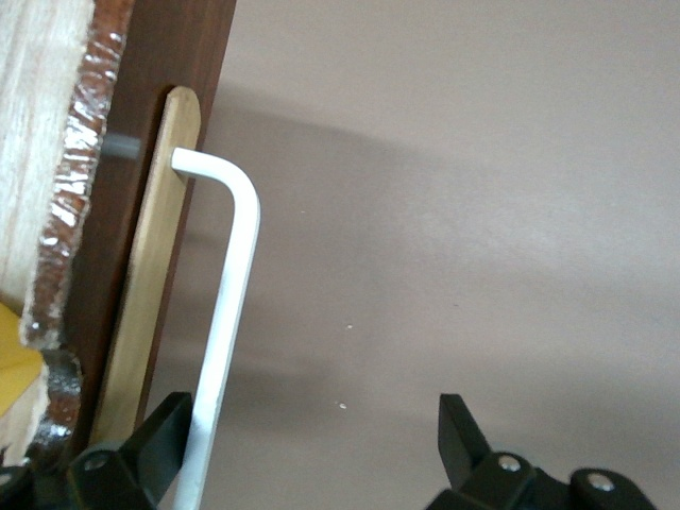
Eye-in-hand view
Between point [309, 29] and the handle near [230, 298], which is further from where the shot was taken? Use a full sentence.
Of the handle near [230, 298] and point [309, 29], the camera is farther from point [309, 29].
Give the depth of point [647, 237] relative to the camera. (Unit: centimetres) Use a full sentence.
Point [647, 237] has a depth from the camera of 29.8 centimeters.
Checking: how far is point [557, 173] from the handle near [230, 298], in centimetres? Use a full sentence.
The segment joining point [557, 173] and the handle near [230, 298] has a length of 26.4 centimeters.
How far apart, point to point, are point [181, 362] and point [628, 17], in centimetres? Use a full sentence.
A string stretched from point [181, 362] to point [628, 17] would measure 40.8 centimeters.
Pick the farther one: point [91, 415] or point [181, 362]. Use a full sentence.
Measured from the camera, the farther of point [91, 415] and point [181, 362] is point [181, 362].
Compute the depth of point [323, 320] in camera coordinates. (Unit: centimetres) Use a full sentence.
Point [323, 320] lies at roughly 28.6 centimeters from the camera.
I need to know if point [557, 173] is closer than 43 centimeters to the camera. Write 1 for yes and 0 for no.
1
